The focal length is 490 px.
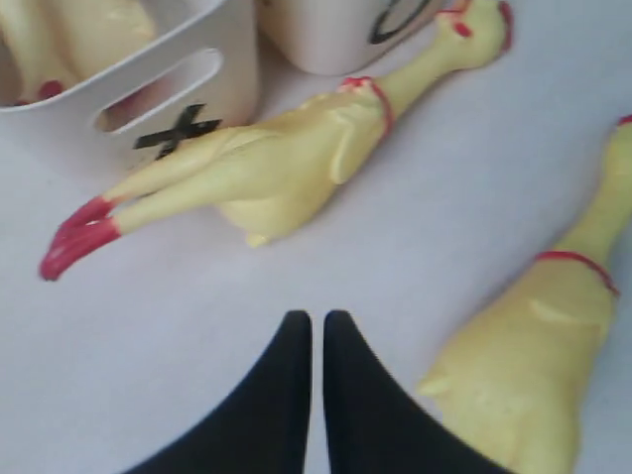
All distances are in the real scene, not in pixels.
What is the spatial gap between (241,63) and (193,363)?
19.9 centimetres

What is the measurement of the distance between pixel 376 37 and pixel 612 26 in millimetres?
210

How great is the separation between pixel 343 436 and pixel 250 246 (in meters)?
0.29

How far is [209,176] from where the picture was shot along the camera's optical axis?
0.27 metres

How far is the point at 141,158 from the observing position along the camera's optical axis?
0.31 meters

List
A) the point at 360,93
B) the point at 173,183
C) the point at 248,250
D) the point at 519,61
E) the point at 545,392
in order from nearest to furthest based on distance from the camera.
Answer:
the point at 545,392 < the point at 173,183 < the point at 360,93 < the point at 248,250 < the point at 519,61

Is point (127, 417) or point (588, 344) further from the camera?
point (127, 417)

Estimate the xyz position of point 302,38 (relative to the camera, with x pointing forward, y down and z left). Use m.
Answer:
(0.350, -0.145, 0.010)

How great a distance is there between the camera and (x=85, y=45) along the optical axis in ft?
1.08

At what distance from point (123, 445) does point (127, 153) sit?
0.18 meters

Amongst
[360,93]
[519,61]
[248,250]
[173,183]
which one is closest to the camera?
[173,183]

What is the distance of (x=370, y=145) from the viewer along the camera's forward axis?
12.72 inches

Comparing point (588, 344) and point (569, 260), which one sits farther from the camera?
point (569, 260)

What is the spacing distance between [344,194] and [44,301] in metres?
0.23

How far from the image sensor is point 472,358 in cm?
26.3

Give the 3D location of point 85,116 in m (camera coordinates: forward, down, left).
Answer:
(0.249, -0.062, 0.118)

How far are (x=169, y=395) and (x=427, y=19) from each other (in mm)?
341

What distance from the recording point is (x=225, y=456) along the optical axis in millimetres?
63

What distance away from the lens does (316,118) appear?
0.31 meters

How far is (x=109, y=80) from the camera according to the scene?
0.24 metres

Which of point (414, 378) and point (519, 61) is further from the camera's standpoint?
point (519, 61)

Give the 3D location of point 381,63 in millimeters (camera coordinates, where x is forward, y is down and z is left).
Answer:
(395, -142, -54)

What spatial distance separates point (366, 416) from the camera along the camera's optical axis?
0.07m
